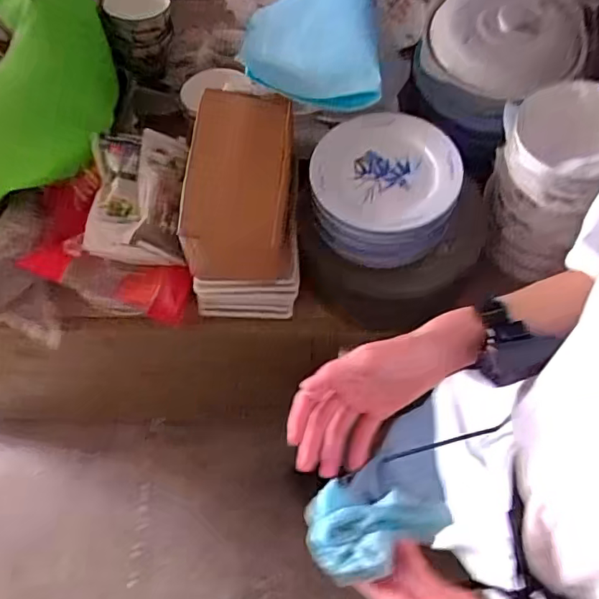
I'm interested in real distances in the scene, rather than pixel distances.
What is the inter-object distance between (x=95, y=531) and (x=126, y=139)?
3.903 ft

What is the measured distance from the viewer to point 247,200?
29.74 inches

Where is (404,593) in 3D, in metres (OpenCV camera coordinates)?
(0.080, 0.225, 0.410)

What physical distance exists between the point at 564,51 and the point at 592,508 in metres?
0.715

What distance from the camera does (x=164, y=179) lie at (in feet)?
2.630

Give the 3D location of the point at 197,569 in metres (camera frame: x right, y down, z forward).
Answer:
(-0.284, 0.755, 1.503)

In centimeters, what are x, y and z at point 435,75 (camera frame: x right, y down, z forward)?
(21.1, -34.8, 83.4)

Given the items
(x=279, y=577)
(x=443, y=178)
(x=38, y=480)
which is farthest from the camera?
(x=38, y=480)

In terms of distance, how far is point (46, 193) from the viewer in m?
0.784

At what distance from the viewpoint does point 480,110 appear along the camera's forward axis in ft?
2.807

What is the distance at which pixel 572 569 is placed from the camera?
1.356 feet

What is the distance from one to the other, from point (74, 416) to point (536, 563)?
146.5cm

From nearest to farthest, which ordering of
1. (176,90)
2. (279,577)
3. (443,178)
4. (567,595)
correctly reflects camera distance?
(567,595) → (443,178) → (176,90) → (279,577)

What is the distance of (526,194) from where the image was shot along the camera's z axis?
716 mm

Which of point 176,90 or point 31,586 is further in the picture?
point 31,586

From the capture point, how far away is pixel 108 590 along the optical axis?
4.767ft

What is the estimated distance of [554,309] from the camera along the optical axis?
0.481 metres

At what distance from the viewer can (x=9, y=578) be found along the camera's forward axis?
5.063 feet

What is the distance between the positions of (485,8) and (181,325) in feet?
2.258

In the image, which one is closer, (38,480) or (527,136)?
(527,136)

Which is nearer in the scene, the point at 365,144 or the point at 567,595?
the point at 567,595

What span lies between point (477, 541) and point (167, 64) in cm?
94.5

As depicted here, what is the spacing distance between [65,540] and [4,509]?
0.340 meters
